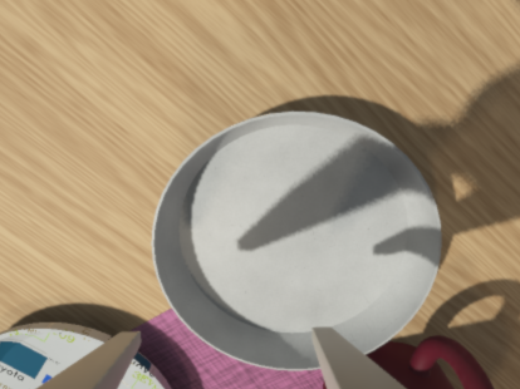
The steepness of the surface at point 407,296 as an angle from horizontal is 75°.
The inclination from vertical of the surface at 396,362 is 2°.
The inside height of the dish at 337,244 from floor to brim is 1.9 centimetres.
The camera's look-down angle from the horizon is 72°.
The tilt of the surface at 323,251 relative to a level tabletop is 0°.
